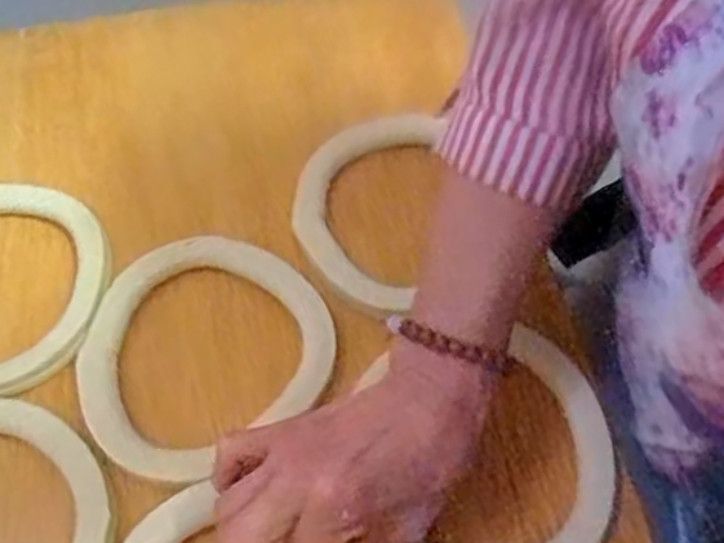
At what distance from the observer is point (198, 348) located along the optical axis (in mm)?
510

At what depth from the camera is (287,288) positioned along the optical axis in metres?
0.497

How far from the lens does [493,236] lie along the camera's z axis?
38.8 cm

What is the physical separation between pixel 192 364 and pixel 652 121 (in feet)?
1.076

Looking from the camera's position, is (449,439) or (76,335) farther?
(76,335)

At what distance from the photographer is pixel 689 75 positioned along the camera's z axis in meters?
0.243

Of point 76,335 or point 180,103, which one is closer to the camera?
point 76,335

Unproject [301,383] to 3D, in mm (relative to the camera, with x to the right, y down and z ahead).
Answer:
(-34, 64, 470)

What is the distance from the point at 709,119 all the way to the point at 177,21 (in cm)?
48.3

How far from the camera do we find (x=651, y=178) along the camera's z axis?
26.9 cm

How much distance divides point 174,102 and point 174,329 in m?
0.188

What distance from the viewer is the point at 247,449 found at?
15.59 inches

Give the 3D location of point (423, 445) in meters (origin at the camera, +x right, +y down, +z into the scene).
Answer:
(0.027, 0.077, 0.370)

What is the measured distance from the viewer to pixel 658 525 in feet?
1.464

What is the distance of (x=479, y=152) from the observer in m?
0.384

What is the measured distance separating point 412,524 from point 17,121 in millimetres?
406

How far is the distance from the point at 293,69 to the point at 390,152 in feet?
0.388

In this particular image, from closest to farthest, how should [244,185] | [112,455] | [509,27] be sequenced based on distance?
1. [509,27]
2. [112,455]
3. [244,185]

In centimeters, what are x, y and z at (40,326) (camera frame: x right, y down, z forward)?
(-19.5, 3.4, 49.4)

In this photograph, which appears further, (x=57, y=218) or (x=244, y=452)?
(x=57, y=218)

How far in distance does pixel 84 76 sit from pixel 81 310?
0.682 feet

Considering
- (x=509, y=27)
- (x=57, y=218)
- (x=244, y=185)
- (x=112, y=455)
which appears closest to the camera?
(x=509, y=27)

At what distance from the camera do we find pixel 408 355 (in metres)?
0.398
